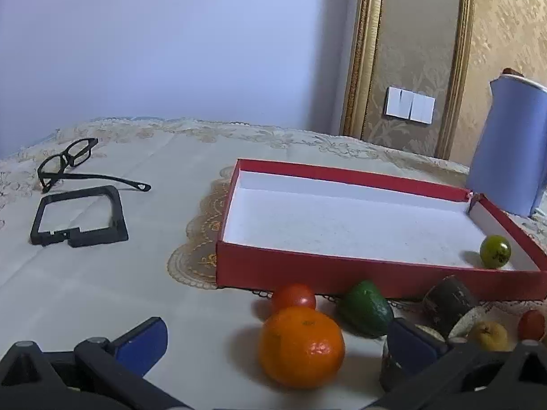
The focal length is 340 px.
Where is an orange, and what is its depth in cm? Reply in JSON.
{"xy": [302, 347], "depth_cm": 14.6}
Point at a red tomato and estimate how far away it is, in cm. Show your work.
Location: (293, 297)
Endpoints: (271, 301), (314, 294)
Size in pixels = √((314 − 271)² + (301 − 294)²) = 44 px
Actual size ≈ 2.6 cm
Distance = focal length × actual size / size in pixels = 340 × 2.6 / 44 = 20.1 cm
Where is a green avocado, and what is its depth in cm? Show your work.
Location: (364, 309)
Endpoints: (350, 326), (384, 297)
Size in pixels = √((384 − 350)² + (326 − 297)²) = 45 px
Actual size ≈ 2.7 cm
Distance = focal length × actual size / size in pixels = 340 × 2.7 / 45 = 20.4 cm
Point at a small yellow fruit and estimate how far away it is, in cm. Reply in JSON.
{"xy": [488, 335], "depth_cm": 17.3}
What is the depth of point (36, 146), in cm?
47.7
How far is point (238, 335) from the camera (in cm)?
18.6
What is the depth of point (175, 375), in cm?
15.4
